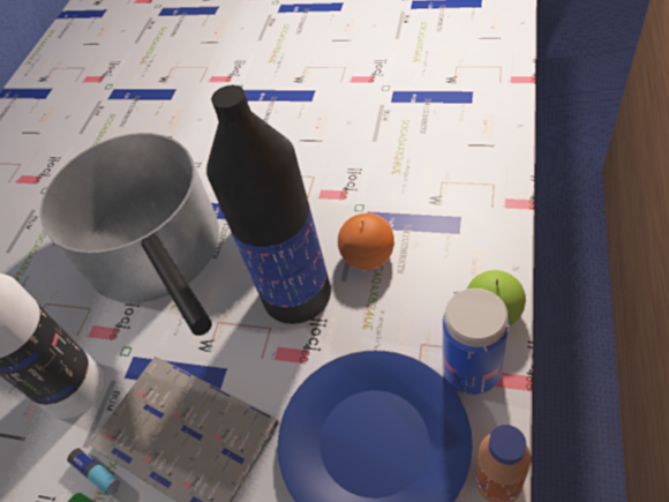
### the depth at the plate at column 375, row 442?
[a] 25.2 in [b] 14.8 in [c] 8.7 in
a

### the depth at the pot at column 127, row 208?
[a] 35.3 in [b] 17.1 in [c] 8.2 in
a

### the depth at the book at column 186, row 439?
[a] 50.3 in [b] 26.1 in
b

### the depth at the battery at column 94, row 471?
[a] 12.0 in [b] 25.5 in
b

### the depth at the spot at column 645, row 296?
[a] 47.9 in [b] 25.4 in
a

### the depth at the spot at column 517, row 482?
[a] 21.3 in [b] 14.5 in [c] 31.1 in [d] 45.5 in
a

